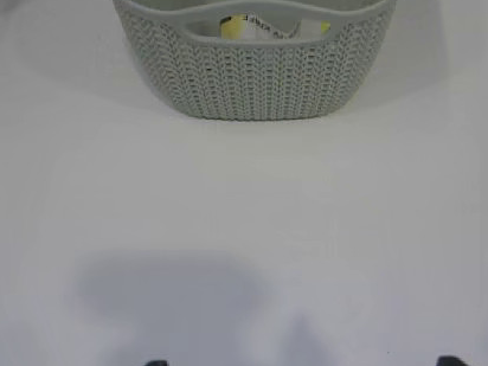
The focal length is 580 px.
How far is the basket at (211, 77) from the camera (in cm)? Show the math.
Physical size ≈ 13.0 cm
Opposite edges: (137, 56), (376, 56)
Size in the image = 376 - 137 = 239 px
Distance from the camera = focal length * physical size / size in the image = 580 * 13.0 / 239 = 31.5 cm
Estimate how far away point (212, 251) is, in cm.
31.9
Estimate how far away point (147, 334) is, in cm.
29.6
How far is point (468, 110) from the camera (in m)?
0.372
